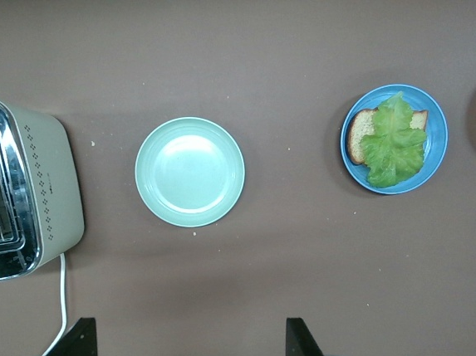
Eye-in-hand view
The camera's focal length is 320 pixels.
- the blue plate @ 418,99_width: 7.8 inches
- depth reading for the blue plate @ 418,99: 23.4 inches
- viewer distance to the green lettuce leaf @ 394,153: 22.8 inches
